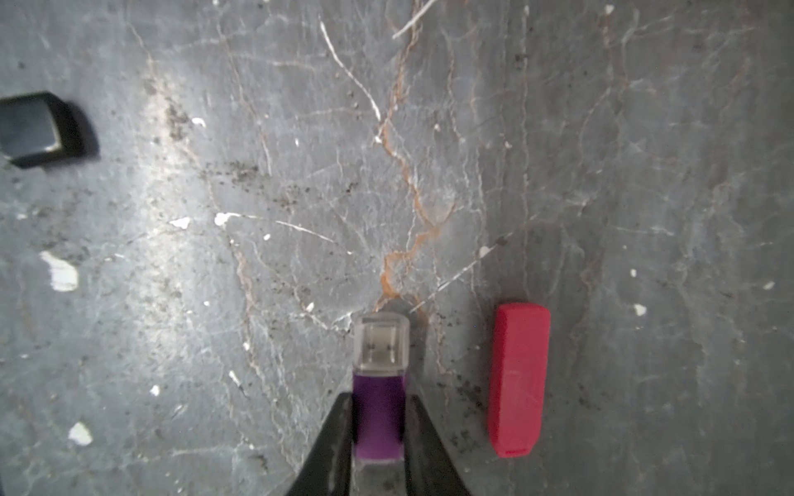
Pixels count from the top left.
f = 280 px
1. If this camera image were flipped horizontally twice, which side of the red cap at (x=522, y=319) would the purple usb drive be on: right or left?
left
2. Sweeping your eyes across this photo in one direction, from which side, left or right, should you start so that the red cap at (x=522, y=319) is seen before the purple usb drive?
right
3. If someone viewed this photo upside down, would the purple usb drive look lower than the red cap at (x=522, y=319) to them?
no
